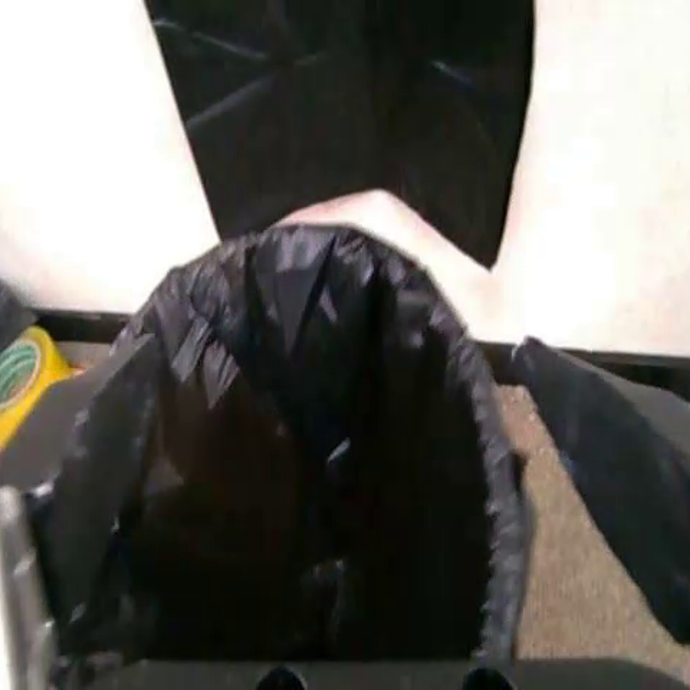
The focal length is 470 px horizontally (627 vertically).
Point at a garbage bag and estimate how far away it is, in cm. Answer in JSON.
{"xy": [314, 101], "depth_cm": 38.2}
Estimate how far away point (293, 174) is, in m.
0.434
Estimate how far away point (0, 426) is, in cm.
59.2
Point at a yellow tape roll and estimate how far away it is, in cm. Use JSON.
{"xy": [0, 398], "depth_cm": 61.1}
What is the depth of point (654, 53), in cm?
33.3
